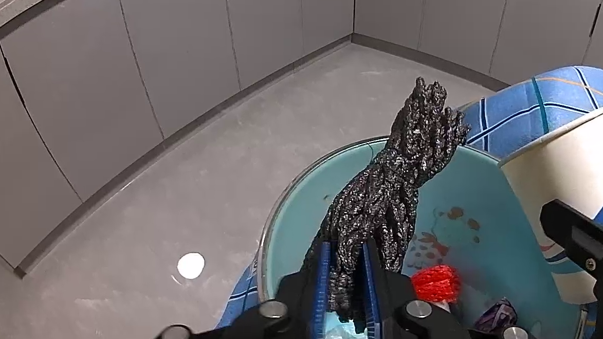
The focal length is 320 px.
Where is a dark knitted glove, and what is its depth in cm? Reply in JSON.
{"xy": [389, 203], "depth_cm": 12.8}
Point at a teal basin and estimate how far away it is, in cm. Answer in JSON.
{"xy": [476, 188], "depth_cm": 25.9}
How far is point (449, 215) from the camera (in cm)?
29.3
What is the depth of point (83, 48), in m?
0.615
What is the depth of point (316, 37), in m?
1.504
